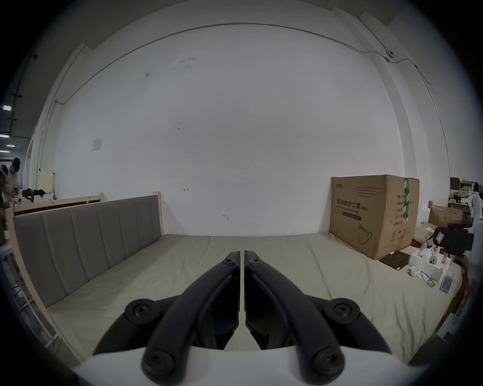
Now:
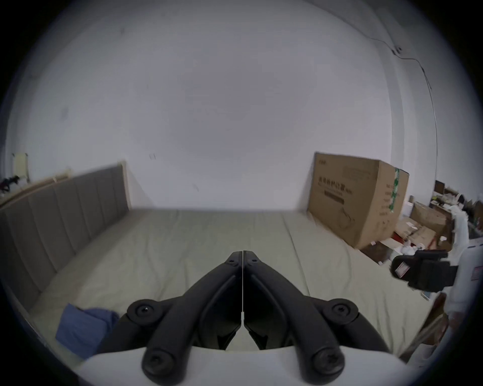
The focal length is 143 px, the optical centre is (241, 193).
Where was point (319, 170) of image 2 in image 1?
[336, 194]
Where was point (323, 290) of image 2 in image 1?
[344, 295]
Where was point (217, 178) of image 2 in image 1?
[245, 208]
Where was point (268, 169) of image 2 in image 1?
[290, 197]
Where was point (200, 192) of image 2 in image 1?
[230, 220]
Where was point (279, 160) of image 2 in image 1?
[299, 188]
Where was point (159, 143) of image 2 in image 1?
[192, 177]
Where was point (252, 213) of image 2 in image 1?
[278, 238]
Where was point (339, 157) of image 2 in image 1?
[352, 178]
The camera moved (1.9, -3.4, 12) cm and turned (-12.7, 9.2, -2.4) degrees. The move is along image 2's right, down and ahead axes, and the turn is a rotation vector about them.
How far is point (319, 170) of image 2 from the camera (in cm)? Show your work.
In image 1: (336, 194)
Lens distortion: too large to triangulate
Depth: about 101.4 cm
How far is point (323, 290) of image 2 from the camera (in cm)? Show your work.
In image 1: (344, 295)
Lens distortion: too large to triangulate
Depth: about 37.9 cm
